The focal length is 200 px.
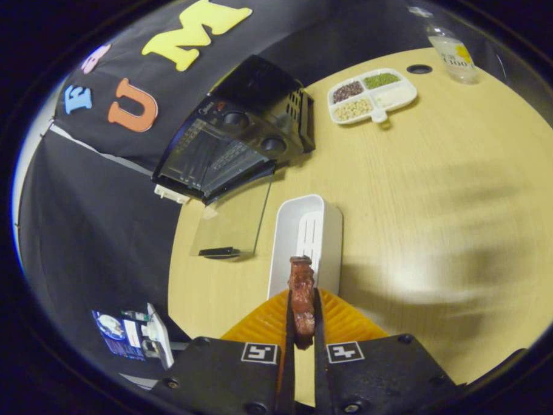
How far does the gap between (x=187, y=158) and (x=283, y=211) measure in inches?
15.33

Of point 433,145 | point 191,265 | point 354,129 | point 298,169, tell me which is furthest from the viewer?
point 191,265

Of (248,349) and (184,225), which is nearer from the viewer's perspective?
(248,349)

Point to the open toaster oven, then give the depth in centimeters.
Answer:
(232, 150), 48.4 centimeters

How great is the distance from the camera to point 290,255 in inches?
9.28

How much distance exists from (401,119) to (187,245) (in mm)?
705

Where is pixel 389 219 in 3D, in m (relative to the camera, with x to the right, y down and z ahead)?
(0.120, 0.014, 0.184)

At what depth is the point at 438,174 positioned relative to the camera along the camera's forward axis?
0.16 m

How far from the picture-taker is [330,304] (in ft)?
0.35

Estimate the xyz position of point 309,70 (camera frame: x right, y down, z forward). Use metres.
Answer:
(0.079, -0.493, 0.457)

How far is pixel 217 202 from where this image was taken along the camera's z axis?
1.713 feet

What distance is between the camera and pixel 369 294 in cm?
16.4

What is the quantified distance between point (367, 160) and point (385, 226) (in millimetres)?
109

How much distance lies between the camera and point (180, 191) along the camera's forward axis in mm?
461

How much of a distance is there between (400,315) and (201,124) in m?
0.37

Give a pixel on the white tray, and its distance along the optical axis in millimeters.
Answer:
(306, 231), 242 millimeters

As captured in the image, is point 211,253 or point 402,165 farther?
point 211,253

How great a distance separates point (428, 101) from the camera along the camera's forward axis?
180 millimetres

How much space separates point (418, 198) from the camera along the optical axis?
166 mm
